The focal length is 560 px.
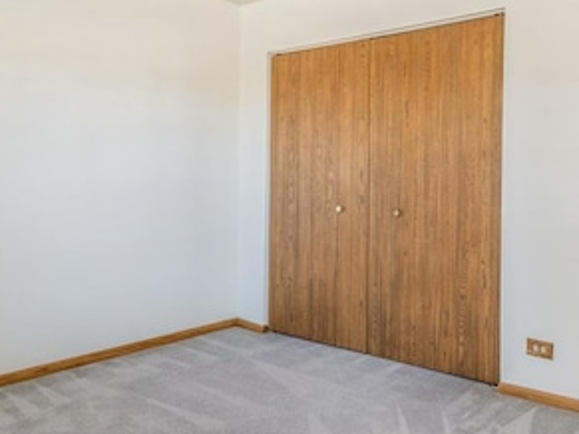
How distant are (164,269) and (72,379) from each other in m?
0.90

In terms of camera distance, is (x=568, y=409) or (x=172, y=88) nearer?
(x=568, y=409)

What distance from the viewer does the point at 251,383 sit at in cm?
318

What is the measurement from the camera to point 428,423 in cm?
254

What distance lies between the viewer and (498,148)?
113 inches

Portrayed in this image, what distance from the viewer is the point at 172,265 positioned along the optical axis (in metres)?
4.07

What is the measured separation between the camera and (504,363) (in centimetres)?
285

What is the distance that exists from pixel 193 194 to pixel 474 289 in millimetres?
2117

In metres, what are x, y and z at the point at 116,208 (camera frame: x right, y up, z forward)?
(-1.04, 0.06, 3.77)

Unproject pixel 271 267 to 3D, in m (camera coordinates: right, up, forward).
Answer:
(-0.10, -0.37, 4.22)

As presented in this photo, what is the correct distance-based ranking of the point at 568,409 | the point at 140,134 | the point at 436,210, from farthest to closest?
the point at 140,134 > the point at 436,210 > the point at 568,409

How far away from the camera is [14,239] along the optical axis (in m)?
3.37

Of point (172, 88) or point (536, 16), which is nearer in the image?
point (536, 16)

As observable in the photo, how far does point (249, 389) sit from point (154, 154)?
5.60 ft

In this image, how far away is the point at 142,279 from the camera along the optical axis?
154 inches

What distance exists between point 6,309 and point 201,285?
1.25 m

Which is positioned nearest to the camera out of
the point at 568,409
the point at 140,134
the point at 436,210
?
the point at 568,409

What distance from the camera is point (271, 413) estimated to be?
2765 mm

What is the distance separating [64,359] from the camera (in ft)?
11.7

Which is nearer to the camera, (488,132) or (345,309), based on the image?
(488,132)

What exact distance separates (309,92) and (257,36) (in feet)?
2.30

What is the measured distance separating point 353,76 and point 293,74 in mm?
554

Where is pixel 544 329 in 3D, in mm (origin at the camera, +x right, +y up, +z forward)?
(1299, -572, 2697)
